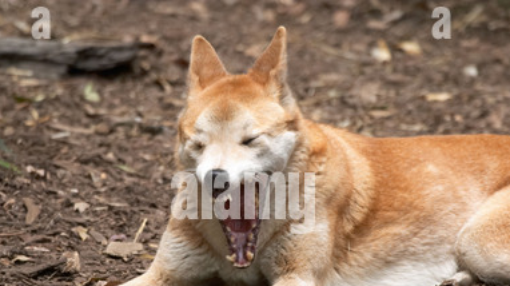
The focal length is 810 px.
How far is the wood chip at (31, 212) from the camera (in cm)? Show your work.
Opposite edges: (27, 197), (30, 224)
Actual size: about 21.1 cm
Apparent size = sqrt((30 - 27)^2 + (224 - 197)^2) = 27 px
Depth = focal length * actual size / apparent size = 810 * 21.1 / 27 = 633.0 cm
